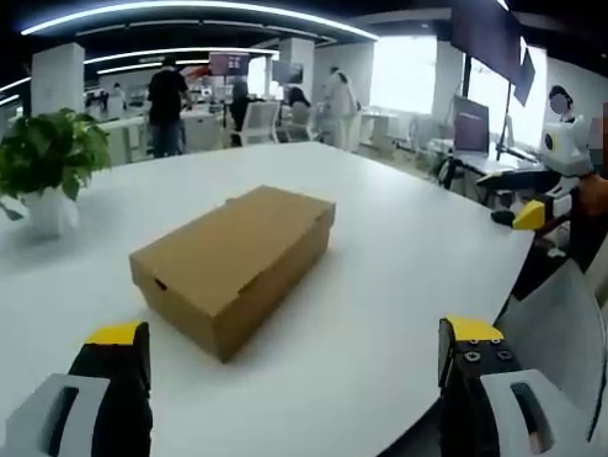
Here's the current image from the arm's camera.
Given point (421, 117) and point (342, 430), return the one farther from the camera.
point (421, 117)

Straight-line distance, point (447, 260) to point (421, 117)?
~478.4 centimetres

What's the depth of point (170, 181) in this frame?
~74.6 centimetres

Please tell me the depth of point (131, 93) as seen from the camera.
~464.6 centimetres

